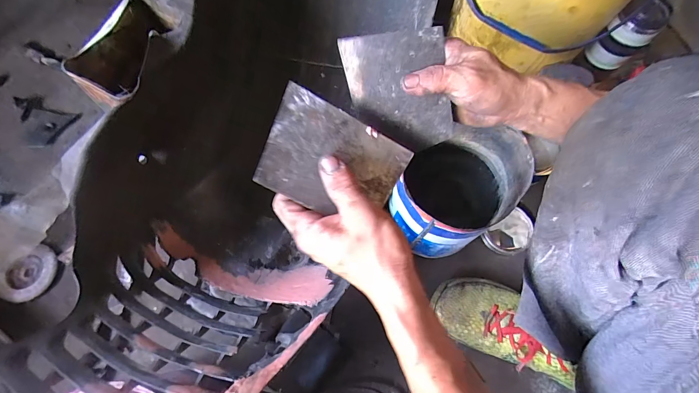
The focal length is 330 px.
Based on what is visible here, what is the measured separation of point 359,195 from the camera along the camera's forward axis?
9.80 inches

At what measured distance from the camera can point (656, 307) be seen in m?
0.24

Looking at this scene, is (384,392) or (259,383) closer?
(259,383)

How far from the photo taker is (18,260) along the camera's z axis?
522 mm

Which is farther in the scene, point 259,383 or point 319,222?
point 259,383

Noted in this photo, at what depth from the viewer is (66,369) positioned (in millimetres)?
297

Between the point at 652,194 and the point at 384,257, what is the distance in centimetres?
16.0

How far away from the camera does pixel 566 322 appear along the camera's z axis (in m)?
0.37

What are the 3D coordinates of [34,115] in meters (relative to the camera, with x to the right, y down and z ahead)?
(-0.592, -0.152, 0.614)

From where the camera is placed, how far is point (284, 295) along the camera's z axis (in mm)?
417

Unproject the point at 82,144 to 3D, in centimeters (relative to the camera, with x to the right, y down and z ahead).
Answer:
(-28.6, -5.6, 35.2)

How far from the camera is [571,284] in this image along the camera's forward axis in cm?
34.7

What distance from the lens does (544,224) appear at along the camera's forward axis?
305 mm

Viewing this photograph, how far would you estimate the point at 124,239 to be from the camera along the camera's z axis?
1.434 feet

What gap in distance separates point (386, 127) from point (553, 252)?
0.20 metres

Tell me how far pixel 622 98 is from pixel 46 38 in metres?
0.97

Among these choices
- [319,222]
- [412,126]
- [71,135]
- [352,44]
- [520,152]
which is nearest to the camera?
[319,222]

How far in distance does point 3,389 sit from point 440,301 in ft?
1.59

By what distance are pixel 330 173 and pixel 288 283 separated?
0.751 feet

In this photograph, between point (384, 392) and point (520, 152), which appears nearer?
point (520, 152)

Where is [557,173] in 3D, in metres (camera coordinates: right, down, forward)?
(0.160, -0.017, 0.260)

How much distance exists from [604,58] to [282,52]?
56.6 cm

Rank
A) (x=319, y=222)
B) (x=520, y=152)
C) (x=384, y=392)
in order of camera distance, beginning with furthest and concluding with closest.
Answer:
(x=384, y=392), (x=520, y=152), (x=319, y=222)
